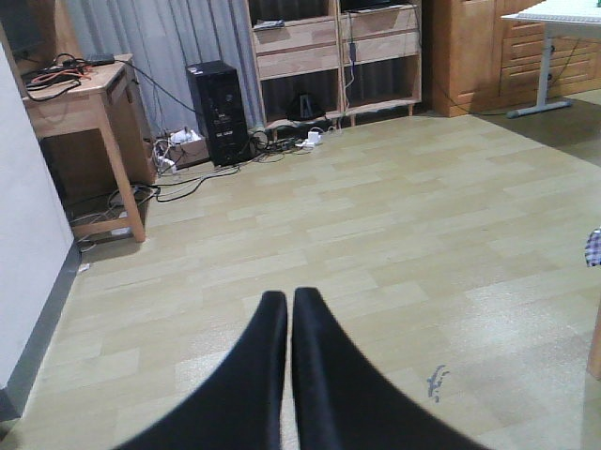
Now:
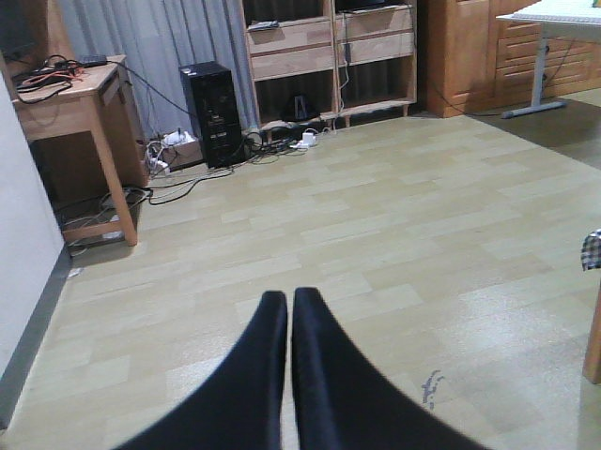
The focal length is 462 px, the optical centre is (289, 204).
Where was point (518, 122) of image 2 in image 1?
[524, 121]
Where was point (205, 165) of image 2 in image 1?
[211, 163]
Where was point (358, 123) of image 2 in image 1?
[363, 122]
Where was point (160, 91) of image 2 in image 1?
[166, 90]
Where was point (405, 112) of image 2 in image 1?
[410, 112]
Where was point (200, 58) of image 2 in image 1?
[206, 57]
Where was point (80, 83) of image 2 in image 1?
[88, 82]
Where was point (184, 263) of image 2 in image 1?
[191, 260]
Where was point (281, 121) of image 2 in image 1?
[286, 120]
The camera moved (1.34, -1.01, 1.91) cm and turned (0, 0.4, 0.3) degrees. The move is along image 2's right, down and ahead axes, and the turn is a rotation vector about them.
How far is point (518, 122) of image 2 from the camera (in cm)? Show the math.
Match in image 1: (524, 121)
Lens distortion: small
With the camera's turn undone = (524, 121) rotated by (0, -0.4, -0.3) degrees = (520, 120)
Disparity in x = 520 − 518 = 2 px, too small to triangulate
Depth by eye ≈ 306.4 cm
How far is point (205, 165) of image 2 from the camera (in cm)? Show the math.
Match in image 1: (211, 163)
Lens distortion: small
With the camera's turn undone = (211, 163) rotated by (0, -0.4, -0.3) degrees = (207, 163)
Disparity in x = 207 − 205 = 2 px, too small to triangulate
Depth by eye ≈ 306.7 cm
